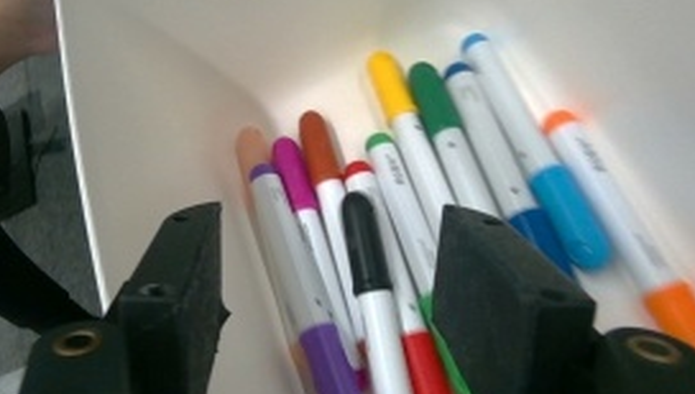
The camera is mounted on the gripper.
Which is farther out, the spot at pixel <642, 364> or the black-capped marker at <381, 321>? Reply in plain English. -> That would be the black-capped marker at <381, 321>.
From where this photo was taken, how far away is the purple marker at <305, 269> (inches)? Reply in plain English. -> 10.2 in.
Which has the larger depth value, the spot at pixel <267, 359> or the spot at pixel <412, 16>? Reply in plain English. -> The spot at pixel <412, 16> is the more distant one.
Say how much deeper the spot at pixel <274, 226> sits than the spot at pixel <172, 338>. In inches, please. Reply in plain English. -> 7.8 in, approximately.
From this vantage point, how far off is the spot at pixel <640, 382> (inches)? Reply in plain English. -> The spot at pixel <640, 382> sits about 2.7 in away.
